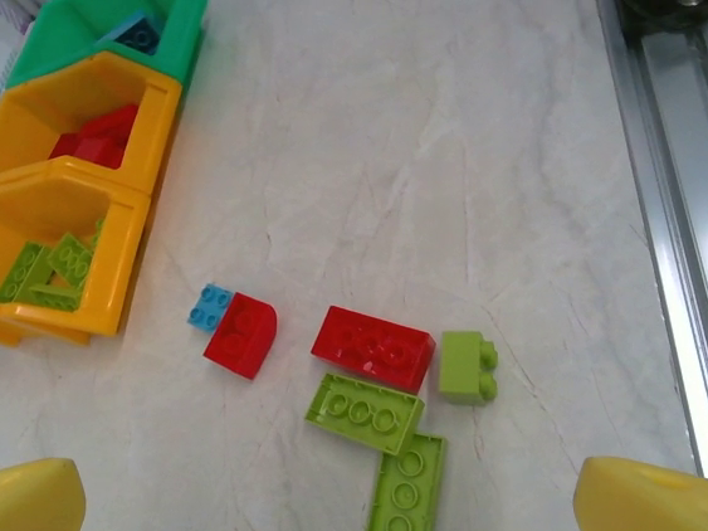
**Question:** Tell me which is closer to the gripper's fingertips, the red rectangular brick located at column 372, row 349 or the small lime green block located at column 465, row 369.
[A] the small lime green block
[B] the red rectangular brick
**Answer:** [A] the small lime green block

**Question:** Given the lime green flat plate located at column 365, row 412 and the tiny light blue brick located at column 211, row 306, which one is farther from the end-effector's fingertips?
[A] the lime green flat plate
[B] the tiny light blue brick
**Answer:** [B] the tiny light blue brick

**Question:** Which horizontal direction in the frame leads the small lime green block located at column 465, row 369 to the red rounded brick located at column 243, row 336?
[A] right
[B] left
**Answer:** [B] left

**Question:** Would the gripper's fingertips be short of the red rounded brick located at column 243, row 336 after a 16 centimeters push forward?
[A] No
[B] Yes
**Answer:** [B] Yes

